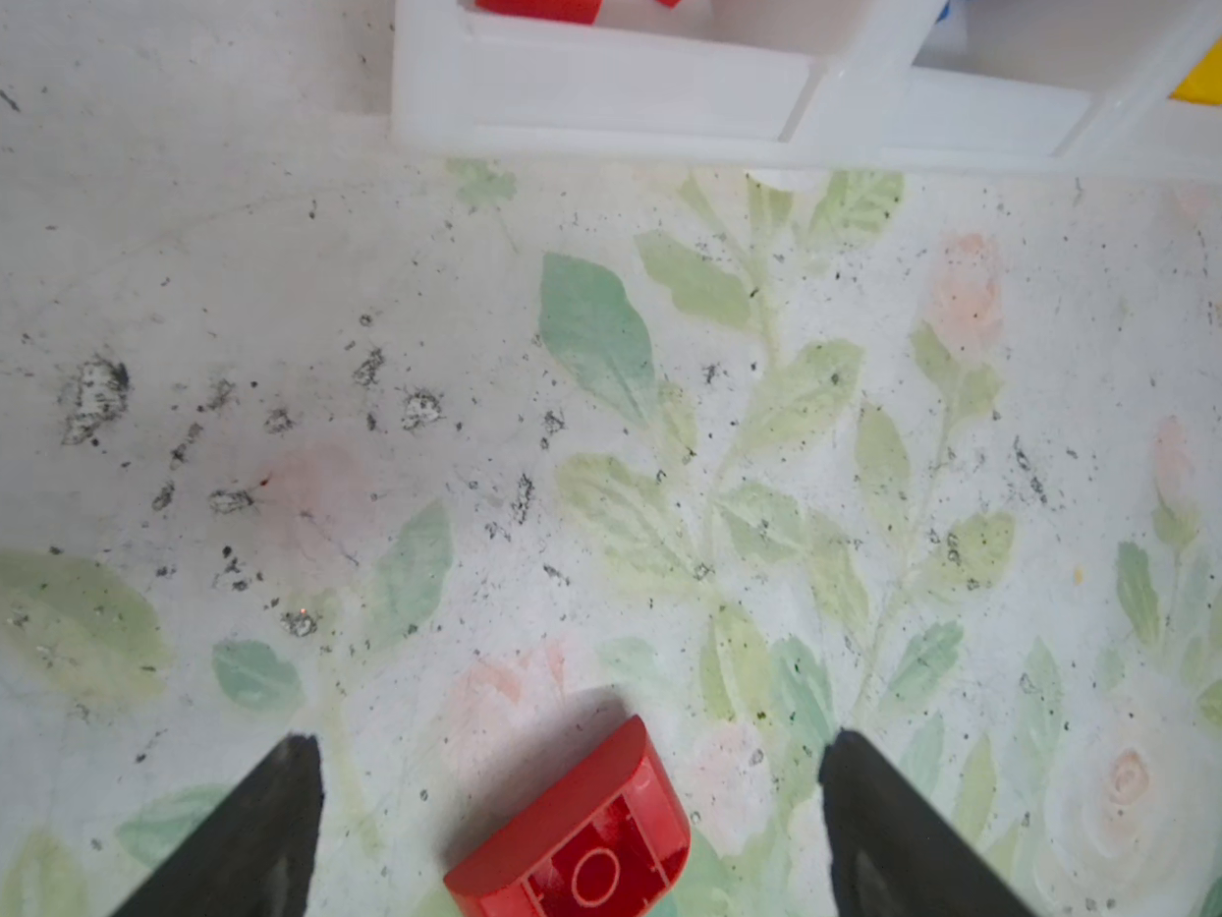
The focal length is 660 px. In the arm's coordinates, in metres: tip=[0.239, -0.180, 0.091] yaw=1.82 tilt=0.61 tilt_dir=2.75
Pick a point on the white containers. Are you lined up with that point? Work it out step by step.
White containers: at (626, 98)
Going straight down, the gripper lands at: (457, 617)
Error right in the picture ≈ 0.031 m
Error up in the picture ≈ 0.115 m
Picture right, in the arm's axes = (cos(yaw), sin(yaw)) = (cos(1.82), sin(1.82)) = (-0.247, 0.969)
Picture up, in the arm's axes = (-sin(yaw), cos(yaw)) = (-0.969, -0.247)
Move = error right × picture right + error up × picture up = 0.031 × (-0.247, 0.969) + 0.115 × (-0.969, -0.247) = (-0.119, 0.002) m
Target = tip + move = (0.239, -0.180) + (-0.119, 0.002) = (0.120, -0.178) m
Distance to move = √((-0.119)² + 0.002²) = 0.119 m
Lined up (within 0.02 m)? 0.119 ≥ 0.02, so no
